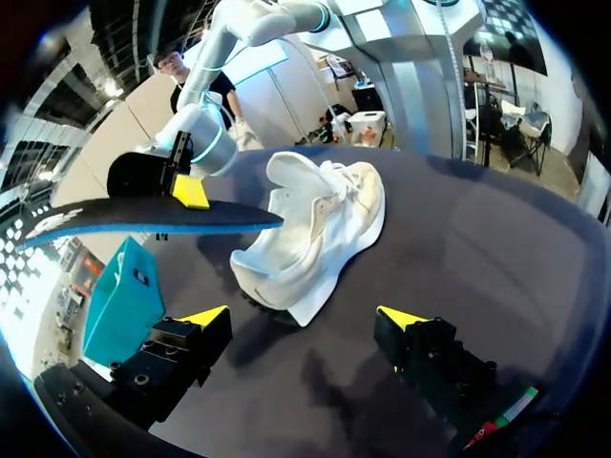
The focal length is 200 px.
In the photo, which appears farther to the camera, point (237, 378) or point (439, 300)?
point (237, 378)

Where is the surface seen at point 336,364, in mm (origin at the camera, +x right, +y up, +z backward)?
(37, -151, -194)

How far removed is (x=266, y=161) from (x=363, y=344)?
2.158ft

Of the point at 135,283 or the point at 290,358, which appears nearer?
the point at 290,358

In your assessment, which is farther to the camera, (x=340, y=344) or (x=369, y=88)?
(x=369, y=88)

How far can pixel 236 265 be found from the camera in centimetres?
19.1

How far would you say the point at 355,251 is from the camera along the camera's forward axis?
0.272 metres

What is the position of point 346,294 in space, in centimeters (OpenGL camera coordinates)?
(5.5, -8.0, -25.3)

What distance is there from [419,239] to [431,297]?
0.090 m

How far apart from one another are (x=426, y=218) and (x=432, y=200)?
0.045 meters

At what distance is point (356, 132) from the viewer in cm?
207.7

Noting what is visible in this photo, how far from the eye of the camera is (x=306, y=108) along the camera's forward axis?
7.829 feet

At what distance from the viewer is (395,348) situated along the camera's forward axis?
7.9 cm

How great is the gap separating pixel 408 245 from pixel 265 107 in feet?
8.016

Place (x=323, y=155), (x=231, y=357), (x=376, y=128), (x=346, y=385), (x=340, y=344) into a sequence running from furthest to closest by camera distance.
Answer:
(x=376, y=128)
(x=323, y=155)
(x=231, y=357)
(x=340, y=344)
(x=346, y=385)

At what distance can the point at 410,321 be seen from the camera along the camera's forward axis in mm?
83

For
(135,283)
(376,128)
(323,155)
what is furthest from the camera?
(376,128)

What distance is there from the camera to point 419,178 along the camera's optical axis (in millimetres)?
331

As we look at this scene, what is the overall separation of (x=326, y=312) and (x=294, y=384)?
0.340 feet

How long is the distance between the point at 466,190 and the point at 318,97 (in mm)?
2827

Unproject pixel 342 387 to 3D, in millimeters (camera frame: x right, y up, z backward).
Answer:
(42, -170, -173)

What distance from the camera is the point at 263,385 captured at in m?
0.203

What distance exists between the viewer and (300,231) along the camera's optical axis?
0.289 metres
